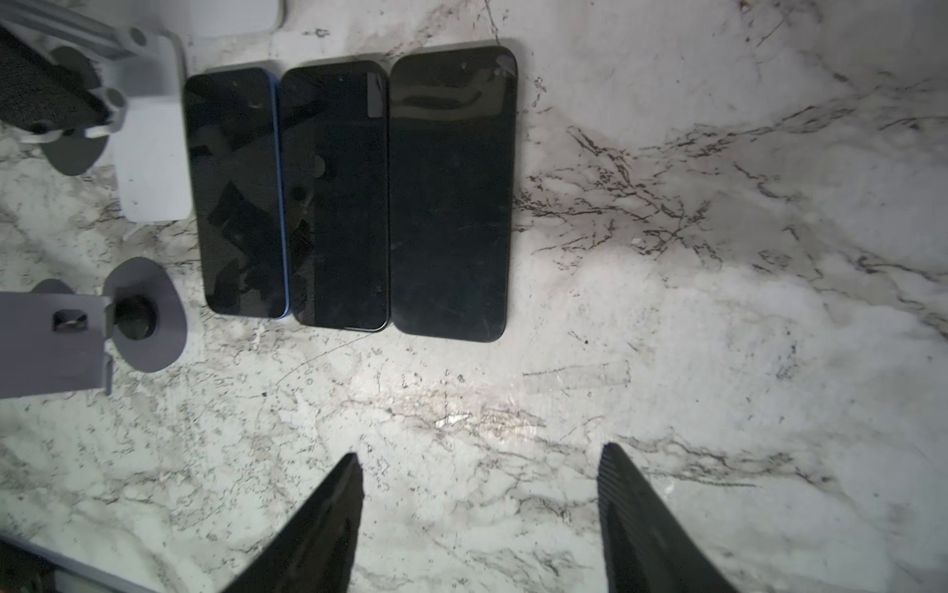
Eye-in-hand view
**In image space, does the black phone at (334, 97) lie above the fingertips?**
yes

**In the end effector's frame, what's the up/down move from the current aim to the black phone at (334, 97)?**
up by 9.2 centimetres

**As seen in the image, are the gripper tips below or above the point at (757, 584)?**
above

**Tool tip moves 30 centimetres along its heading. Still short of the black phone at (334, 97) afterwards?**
no

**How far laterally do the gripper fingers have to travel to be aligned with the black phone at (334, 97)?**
left by 7.2 centimetres

